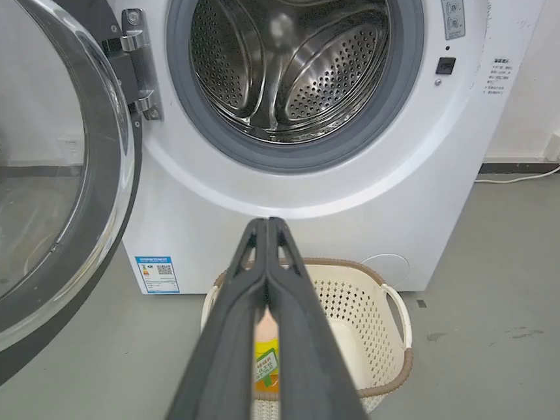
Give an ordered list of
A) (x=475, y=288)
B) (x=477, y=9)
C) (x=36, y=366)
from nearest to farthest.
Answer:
(x=477, y=9)
(x=36, y=366)
(x=475, y=288)

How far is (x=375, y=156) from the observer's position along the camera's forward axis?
0.509 m

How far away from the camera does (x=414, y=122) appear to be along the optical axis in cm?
47.9

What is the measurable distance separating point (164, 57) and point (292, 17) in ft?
1.335

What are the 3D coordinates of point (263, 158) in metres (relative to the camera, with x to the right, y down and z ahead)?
(-0.028, -0.082, 0.512)

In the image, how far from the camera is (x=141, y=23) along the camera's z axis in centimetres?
39.1

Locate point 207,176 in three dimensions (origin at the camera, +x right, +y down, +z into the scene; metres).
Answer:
(-0.120, -0.055, 0.523)

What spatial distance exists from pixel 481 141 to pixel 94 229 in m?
0.532

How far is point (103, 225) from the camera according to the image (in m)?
0.313

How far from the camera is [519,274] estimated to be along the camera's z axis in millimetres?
774

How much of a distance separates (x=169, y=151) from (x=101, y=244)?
8.92 inches

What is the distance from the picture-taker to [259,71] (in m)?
0.771

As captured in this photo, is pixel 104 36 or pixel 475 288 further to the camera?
pixel 475 288

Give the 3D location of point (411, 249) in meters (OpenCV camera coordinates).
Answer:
(0.250, 0.076, 0.610)

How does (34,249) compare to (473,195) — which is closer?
(34,249)

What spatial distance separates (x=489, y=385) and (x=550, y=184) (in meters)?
0.888

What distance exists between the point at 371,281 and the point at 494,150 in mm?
850

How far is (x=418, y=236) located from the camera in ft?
1.939

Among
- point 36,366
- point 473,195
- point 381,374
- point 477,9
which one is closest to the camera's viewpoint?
point 477,9

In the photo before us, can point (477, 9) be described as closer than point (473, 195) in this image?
Yes

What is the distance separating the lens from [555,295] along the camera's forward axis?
720 mm

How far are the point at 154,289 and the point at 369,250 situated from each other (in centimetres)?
44.4

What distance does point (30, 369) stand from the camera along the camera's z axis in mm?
567
